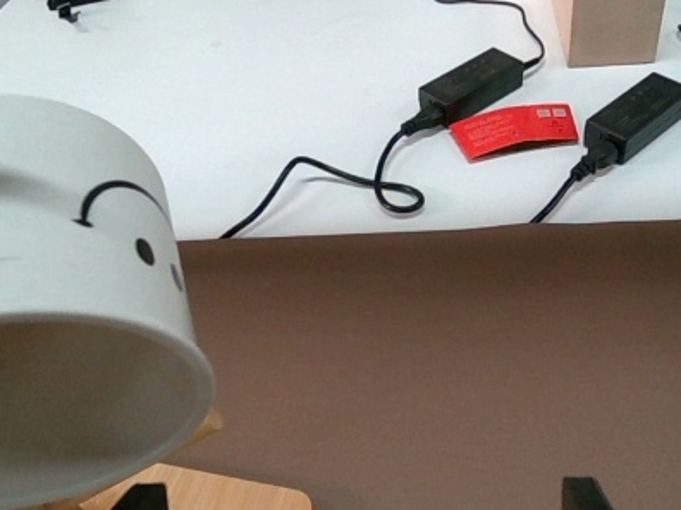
Which of the white bench at (372, 83) and the spot at pixel (181, 23) is at the greater distance from the camera? Format: JSON Answer: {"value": "spot at pixel (181, 23)"}
I'm checking: the spot at pixel (485, 500) further than 60 cm from the camera? Format: JSON Answer: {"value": false}
Which is the more faraway one, the spot at pixel (301, 375) or the spot at pixel (36, 148)? Format: JSON Answer: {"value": "spot at pixel (301, 375)"}
Would you say the spot at pixel (614, 478) is behind the spot at pixel (224, 241), depth-wise, from the camera's view? Format: JSON Answer: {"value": false}
Along the viewing direction, how far away is the spot at pixel (594, 400)? (in centimeters) Format: JSON Answer: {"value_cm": 41.4}
